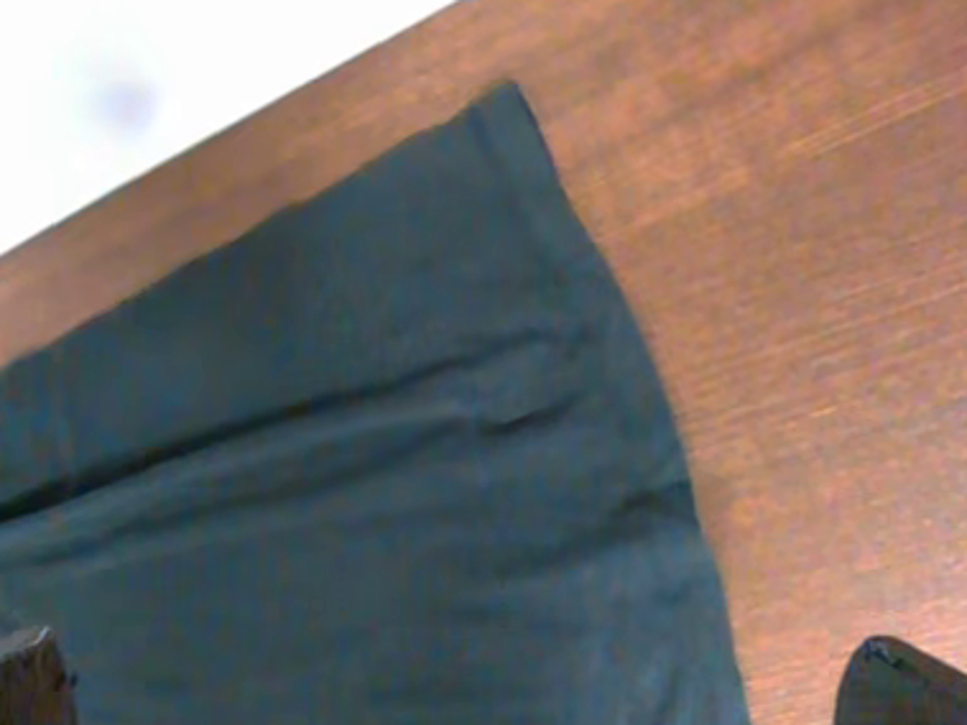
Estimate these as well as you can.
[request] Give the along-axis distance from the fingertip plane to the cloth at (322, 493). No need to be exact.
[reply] 30 centimetres or so.
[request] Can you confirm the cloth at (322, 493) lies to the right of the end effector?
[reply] No.
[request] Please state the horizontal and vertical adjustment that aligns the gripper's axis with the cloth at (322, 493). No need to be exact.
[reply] It's 7 centimetres left and 17 centimetres down.
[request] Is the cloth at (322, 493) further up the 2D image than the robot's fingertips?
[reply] Yes.
